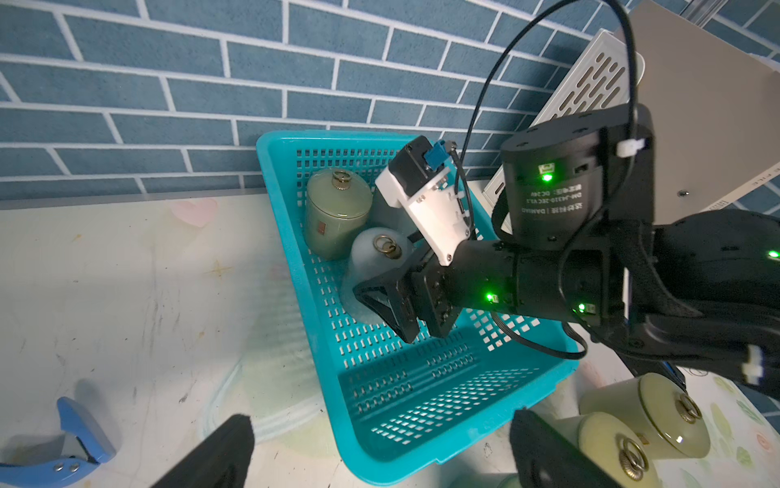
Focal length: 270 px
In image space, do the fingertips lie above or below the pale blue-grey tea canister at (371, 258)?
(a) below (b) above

(a) below

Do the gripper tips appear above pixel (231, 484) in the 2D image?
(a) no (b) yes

(b) yes

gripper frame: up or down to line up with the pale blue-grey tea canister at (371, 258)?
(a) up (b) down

(b) down

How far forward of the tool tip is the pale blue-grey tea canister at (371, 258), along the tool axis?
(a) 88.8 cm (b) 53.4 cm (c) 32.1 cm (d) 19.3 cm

(d) 19.3 cm

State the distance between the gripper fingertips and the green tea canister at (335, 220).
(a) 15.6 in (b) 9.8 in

(b) 9.8 in

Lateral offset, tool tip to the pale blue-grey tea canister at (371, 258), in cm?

Left 1.0 cm

